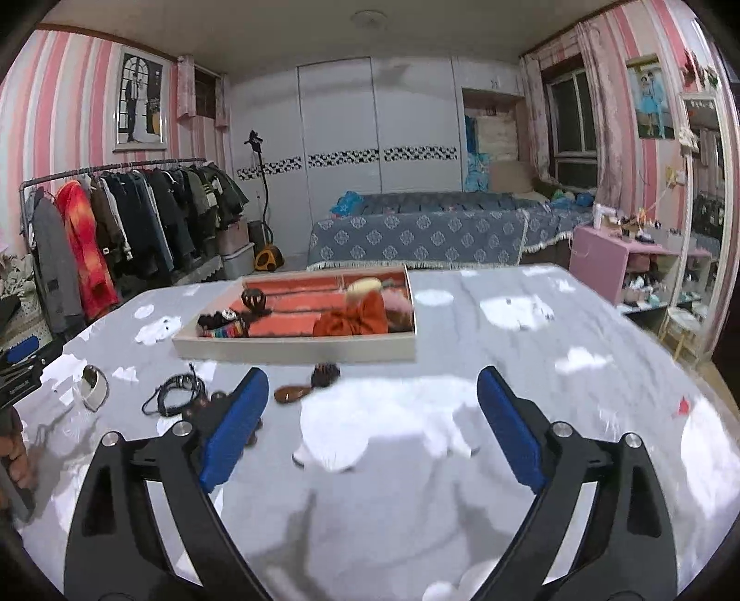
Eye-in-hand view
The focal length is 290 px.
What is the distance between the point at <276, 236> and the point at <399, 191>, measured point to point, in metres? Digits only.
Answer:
1.665
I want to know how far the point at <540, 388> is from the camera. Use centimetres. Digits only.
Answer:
23.0
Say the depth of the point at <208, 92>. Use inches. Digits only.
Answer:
96.2
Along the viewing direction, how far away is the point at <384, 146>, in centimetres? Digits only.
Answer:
311.9
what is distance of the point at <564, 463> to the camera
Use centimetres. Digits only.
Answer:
4.9
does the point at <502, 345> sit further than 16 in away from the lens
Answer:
no
